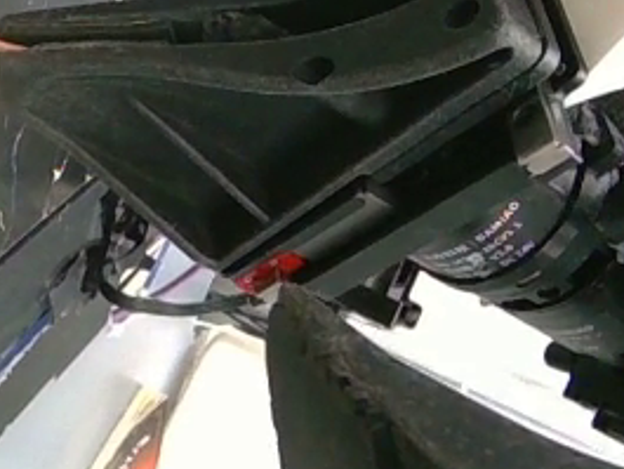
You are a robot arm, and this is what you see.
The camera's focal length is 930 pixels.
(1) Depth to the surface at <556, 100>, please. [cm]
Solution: 20.7 centimetres
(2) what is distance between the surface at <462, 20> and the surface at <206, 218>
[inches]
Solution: 3.2 inches
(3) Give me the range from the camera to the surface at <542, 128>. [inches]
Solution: 7.9 inches
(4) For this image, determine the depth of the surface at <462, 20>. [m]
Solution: 0.202 metres
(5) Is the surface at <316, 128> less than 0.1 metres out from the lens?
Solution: no
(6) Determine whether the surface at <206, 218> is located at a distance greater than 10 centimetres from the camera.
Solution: yes
